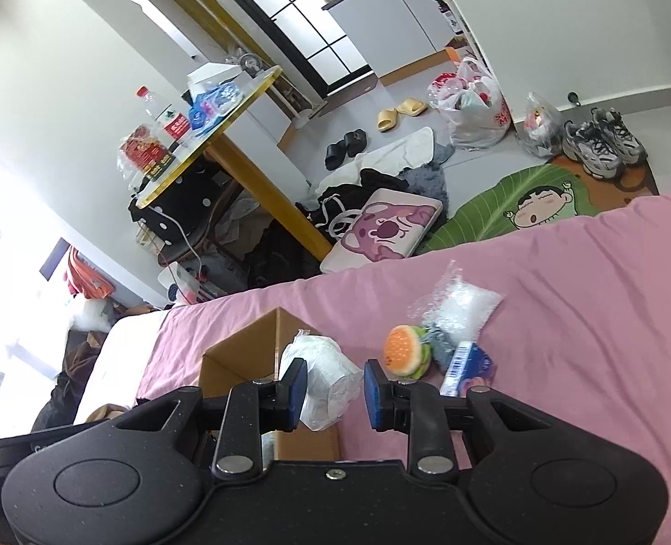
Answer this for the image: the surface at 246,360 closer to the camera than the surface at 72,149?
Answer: yes
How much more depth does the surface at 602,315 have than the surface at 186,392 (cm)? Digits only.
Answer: 14.7
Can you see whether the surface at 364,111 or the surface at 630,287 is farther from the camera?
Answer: surface at 364,111
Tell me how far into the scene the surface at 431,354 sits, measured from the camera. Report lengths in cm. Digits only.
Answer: 30.5
